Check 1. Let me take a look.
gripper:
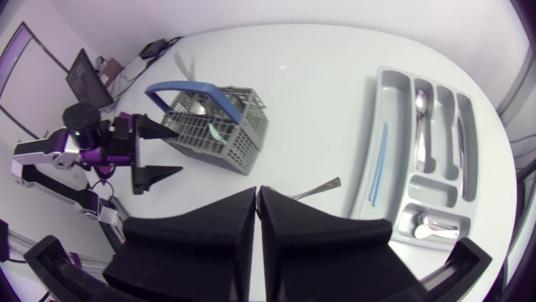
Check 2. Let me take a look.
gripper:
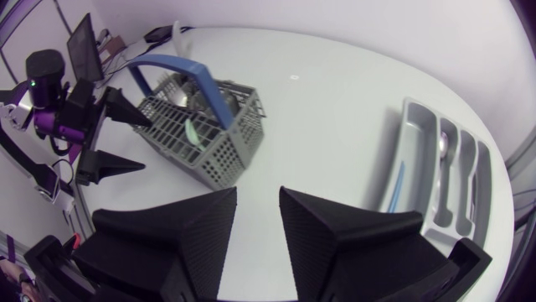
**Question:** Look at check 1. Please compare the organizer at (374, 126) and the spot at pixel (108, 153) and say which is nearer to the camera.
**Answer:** The spot at pixel (108, 153)

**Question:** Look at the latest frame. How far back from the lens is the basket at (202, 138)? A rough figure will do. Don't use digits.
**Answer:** Twenty-five centimetres

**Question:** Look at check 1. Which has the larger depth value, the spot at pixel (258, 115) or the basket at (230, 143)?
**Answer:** The spot at pixel (258, 115)

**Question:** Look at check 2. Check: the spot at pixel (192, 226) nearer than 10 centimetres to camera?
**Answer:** Yes

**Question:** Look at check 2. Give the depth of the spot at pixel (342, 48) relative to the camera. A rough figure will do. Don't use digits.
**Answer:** Fifty-two centimetres

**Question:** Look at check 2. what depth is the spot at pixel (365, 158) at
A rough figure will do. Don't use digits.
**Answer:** Thirty-one centimetres

